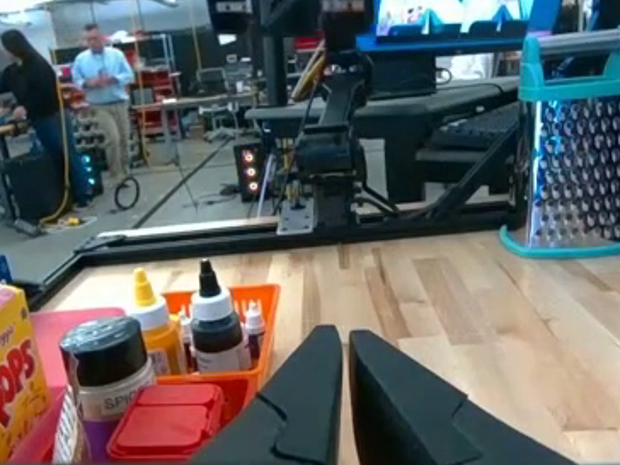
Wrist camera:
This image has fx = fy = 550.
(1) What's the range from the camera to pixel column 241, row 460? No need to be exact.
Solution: 6 cm
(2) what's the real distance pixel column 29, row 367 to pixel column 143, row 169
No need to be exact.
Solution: 445 cm
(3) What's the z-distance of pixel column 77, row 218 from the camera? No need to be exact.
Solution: 378 cm
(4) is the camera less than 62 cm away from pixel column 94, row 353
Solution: yep
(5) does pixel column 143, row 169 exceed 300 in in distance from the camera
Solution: nope
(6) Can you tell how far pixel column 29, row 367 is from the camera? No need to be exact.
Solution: 35 cm
